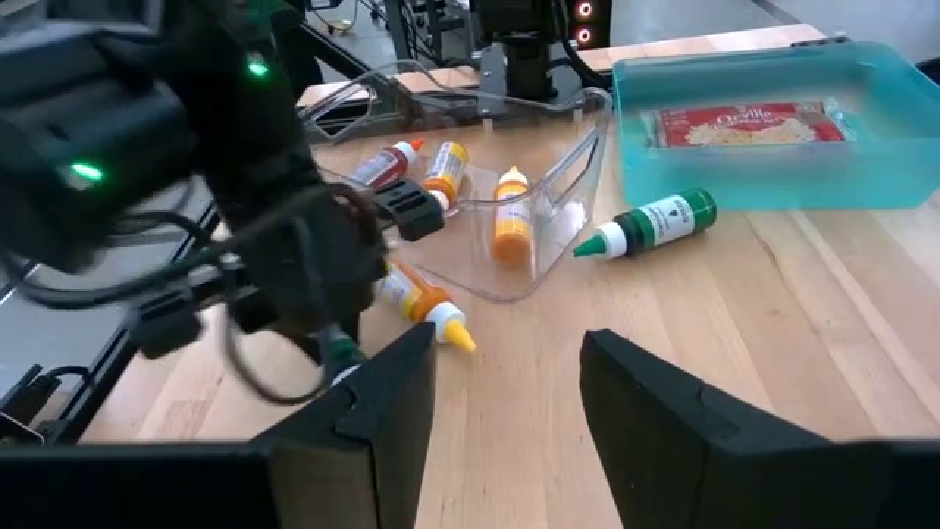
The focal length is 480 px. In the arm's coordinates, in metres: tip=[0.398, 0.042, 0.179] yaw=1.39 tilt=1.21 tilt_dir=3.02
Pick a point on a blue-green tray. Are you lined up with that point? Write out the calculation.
Blue-green tray: at (881, 175)
Where the gripper would land if lowered straight down: below the picture
Offset right in the picture ≈ 0.292 m
Offset up in the picture ≈ 0.252 m
Picture right, in the arm's axes = (cos(yaw), sin(yaw)) = (cos(1.39), sin(1.39)) = (0.180, 0.984)
Picture up, in the arm's axes = (-sin(yaw), cos(yaw)) = (-0.984, 0.180)
Move = offset right · picture right + offset up · picture up = 0.292 · (0.180, 0.984) + 0.252 · (-0.984, 0.180) = (-0.195, 0.333) m
Target = tip + move = (0.398, 0.042) + (-0.195, 0.333) = (0.203, 0.375) m
Distance to move = √((-0.195)² + 0.333²) = 0.386 m
Lined up (within 0.02 m)? 0.386 ≥ 0.02, so no
